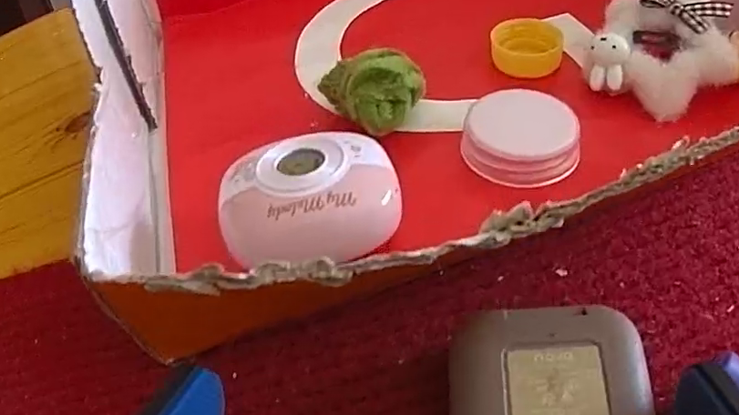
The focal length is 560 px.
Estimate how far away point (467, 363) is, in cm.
12.6
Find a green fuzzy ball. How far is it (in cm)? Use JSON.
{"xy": [374, 86], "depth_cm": 18.2}
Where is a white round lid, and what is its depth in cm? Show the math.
Position in the image: (520, 135)
Opposite edges: (461, 139), (580, 139)
Apparent size = 580 - 461 = 119 px
True size ~ 3.8 cm
Depth = focal length * true size / apparent size = 560 * 3.8 / 119 = 17.9 cm
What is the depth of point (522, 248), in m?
0.17
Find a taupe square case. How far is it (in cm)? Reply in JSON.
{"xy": [552, 400], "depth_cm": 11.8}
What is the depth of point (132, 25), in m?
0.21
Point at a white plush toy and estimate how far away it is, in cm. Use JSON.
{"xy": [665, 51], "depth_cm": 19.7}
